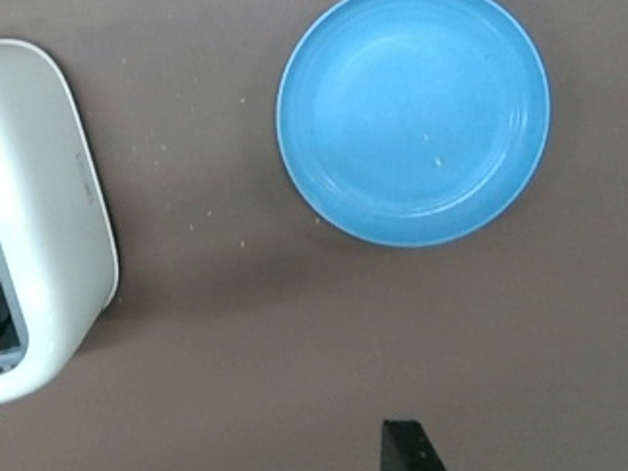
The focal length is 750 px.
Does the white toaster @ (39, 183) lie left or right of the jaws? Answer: left
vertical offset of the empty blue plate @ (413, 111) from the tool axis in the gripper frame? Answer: up 0.057 m
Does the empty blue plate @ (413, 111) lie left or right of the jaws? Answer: right
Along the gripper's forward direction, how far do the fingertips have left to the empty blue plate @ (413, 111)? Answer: approx. 0.412 m
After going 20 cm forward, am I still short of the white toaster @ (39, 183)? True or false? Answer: true
